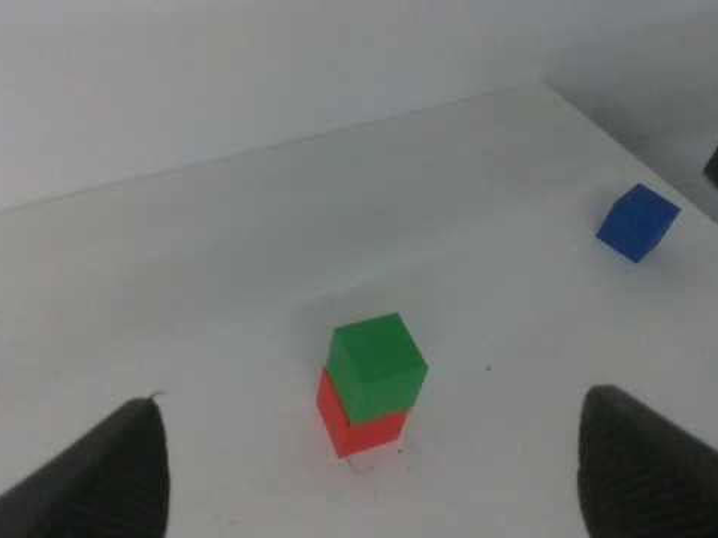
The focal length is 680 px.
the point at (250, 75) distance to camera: 68.8 centimeters.
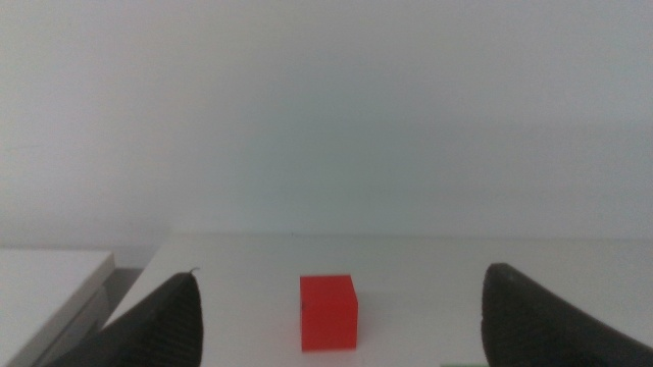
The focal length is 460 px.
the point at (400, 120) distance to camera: 61.9 centimeters.
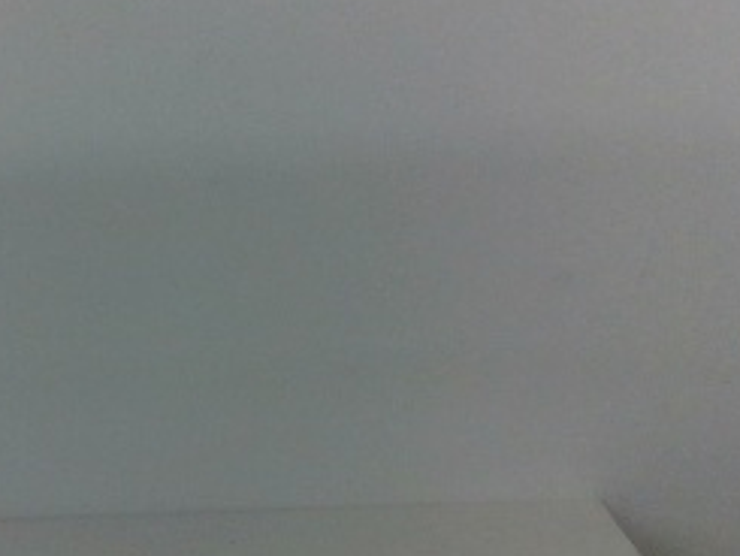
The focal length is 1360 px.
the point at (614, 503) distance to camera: 70.0 centimeters.
